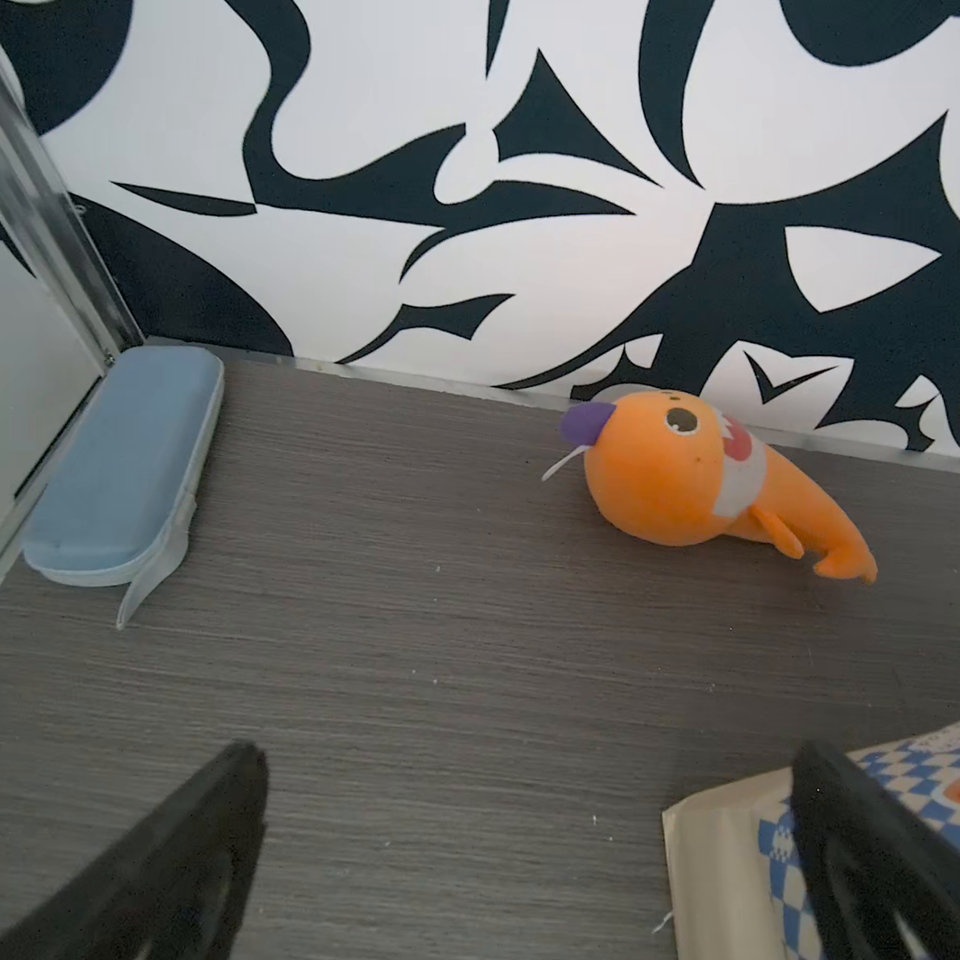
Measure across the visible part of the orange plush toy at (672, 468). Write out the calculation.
Real span ~ 22.2 cm
Edges: (562, 432), (859, 531)
Span in pixels = sqrt((859 - 562)**2 + (531 - 432)**2) = 313 px
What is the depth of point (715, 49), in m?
0.315
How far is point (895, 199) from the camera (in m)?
0.372
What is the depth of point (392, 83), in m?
0.338
